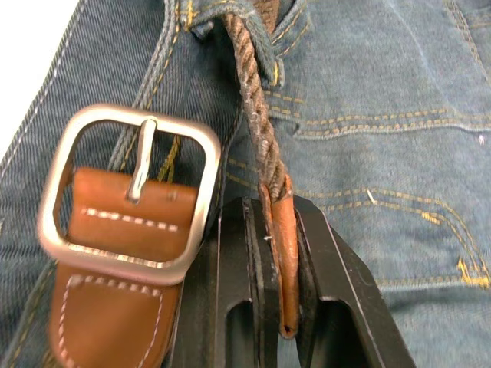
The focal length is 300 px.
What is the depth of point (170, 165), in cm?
9.5
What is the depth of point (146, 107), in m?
0.10
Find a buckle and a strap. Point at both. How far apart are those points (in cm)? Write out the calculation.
Buckle: at (123, 266), depth ≈ 7.7 cm
Strap: at (111, 321), depth ≈ 7.7 cm
Difference in the image plane ≈ 1.5 cm
Depth difference = 7.7 - 7.7 = 0.0 cm
Straight-line distance = sqrt(difference in the image plane^2 + depth difference^2) = sqrt(1.5^2 + 0.0^2) = 1.5 cm
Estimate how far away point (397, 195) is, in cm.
11.8
